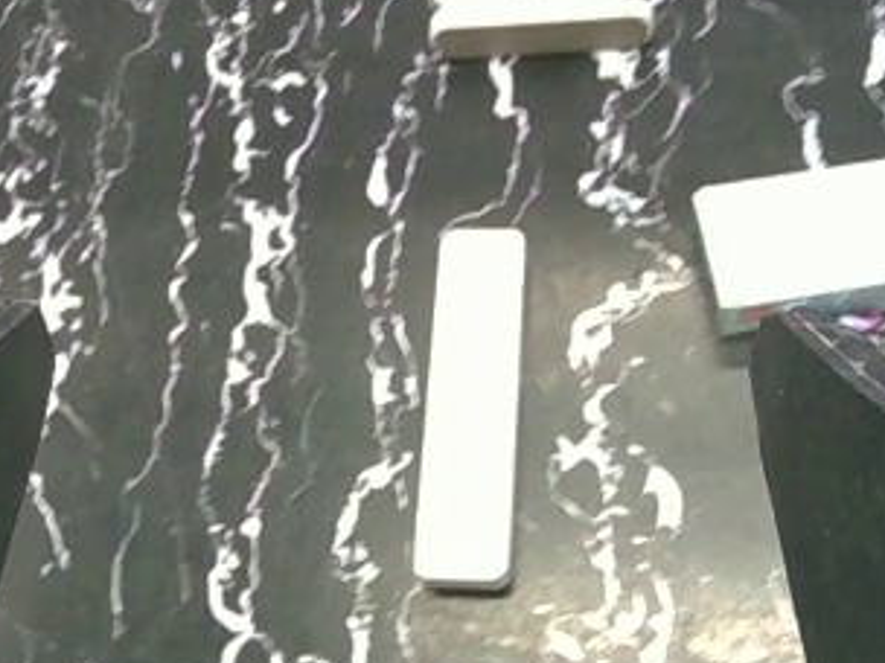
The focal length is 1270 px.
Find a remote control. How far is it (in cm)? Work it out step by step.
Position in the image: (475, 408)
Opposite edges: (462, 592), (477, 229)
Apparent size = √((477 − 462)² + (592 − 229)²) = 363 px
Physical size ≈ 15.2 cm
Depth = focal length × physical size ÷ apparent size = 1270 × 15.2 ÷ 363 = 53.2 cm
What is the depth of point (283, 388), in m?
0.550
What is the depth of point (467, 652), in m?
0.487
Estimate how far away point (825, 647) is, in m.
0.125
